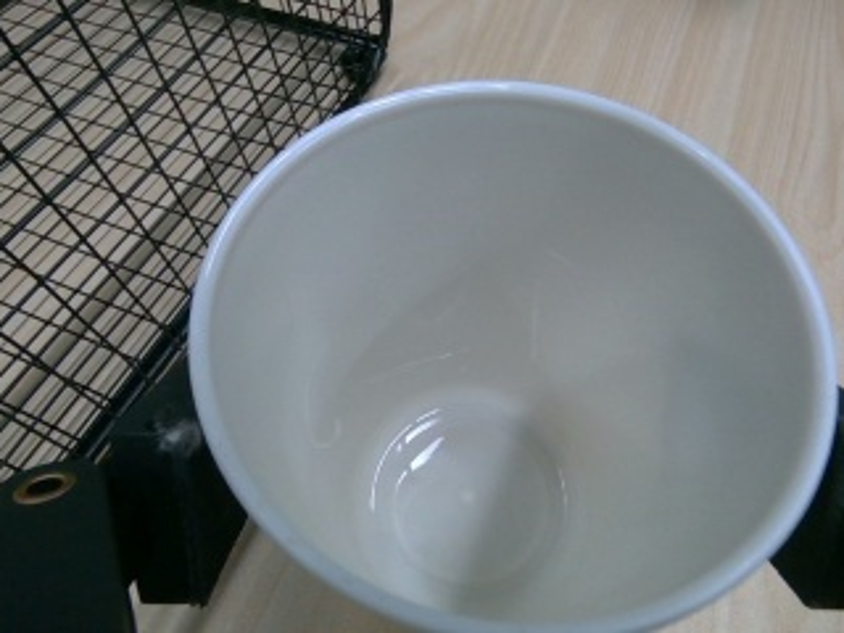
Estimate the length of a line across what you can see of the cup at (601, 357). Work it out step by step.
Physical size ≈ 6.1 cm
Edge pixels: (191, 357), (834, 357)
Size in pixels = 834 − 191 = 643 px
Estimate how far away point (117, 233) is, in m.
0.20
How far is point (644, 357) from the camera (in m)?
0.09
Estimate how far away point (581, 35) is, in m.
0.26
